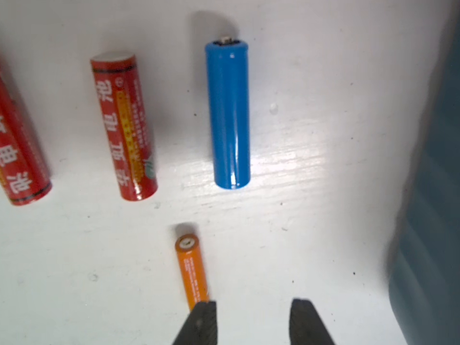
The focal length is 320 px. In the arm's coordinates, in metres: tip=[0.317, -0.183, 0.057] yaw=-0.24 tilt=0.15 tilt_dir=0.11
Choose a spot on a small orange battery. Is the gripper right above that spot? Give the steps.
Small orange battery: at (192, 270)
Where the gripper would land: (242, 213)
Offset right in the picture: about -0.022 m
Offset up in the picture: about -0.019 m
Picture right, in the arm's axes = (cos(yaw), sin(yaw)) = (cos(-0.24), sin(-0.24)) = (0.971, -0.238)
Picture up, in the arm's axes = (-sin(yaw), cos(yaw)) = (0.238, 0.971)
Move = offset right * picture right + offset up * picture up = -0.022 * (0.971, -0.238) + (-0.019) * (0.238, 0.971) = (-0.026, -0.013) m
Goal = tip + move = (0.317, -0.183) + (-0.026, -0.013) = (0.291, -0.196) m
Length of the move = sqrt((-0.026)^2 + (-0.013)^2) = 0.029 m
Lined up (within 0.02 m)? 0.029 >= 0.02, so no
